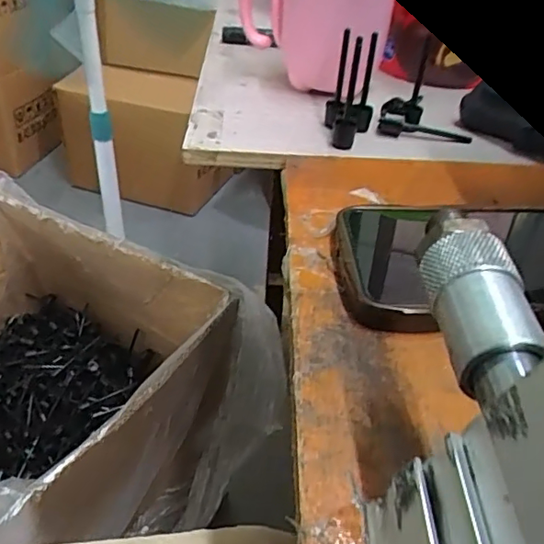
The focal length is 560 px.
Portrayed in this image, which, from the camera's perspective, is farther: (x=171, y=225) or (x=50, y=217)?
(x=171, y=225)

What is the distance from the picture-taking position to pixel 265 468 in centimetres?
63.5

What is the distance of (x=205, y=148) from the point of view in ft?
1.168

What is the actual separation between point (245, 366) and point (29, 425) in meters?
0.375

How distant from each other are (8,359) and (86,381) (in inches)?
5.83

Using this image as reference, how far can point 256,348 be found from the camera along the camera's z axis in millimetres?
647

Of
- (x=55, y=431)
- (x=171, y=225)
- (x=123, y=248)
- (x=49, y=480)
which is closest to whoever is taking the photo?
(x=49, y=480)

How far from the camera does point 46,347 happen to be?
0.853 m

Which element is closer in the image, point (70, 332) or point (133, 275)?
point (133, 275)

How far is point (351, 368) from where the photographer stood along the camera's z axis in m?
0.214

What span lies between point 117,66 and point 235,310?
121.5 centimetres

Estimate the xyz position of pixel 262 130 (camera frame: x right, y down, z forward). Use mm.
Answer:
(-7, -101, 404)

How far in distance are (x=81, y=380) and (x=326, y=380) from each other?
0.672m

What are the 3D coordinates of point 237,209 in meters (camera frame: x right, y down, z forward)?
(-0.098, -0.180, 1.612)

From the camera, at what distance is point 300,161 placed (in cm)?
34.3

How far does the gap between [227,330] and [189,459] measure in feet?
0.600

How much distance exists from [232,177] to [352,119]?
117.3cm

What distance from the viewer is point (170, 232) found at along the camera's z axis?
5.223ft

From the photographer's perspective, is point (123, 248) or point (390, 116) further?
point (123, 248)

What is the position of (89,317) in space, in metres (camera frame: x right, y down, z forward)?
(-0.290, 0.072, 0.898)

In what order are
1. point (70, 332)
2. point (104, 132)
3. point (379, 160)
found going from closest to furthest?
point (379, 160)
point (70, 332)
point (104, 132)

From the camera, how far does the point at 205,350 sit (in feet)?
2.010

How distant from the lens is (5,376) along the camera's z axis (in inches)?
32.86
